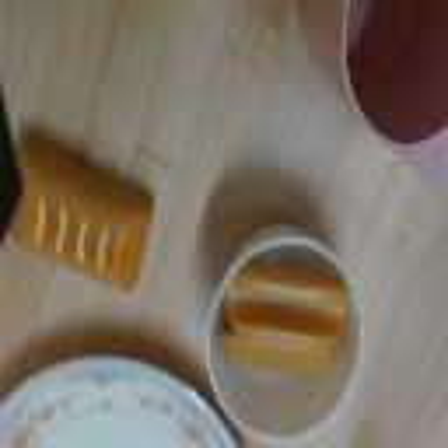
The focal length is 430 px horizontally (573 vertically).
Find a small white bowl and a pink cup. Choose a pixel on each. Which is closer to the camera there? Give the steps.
Small white bowl: pixel (271, 407), depth ~ 29.3 cm
Pink cup: pixel (400, 103), depth ~ 23.6 cm
Compare the depths: 23.6 < 29.3
Answer: pink cup
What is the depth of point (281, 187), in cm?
29.0
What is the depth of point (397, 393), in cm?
33.2
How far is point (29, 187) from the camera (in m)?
0.26
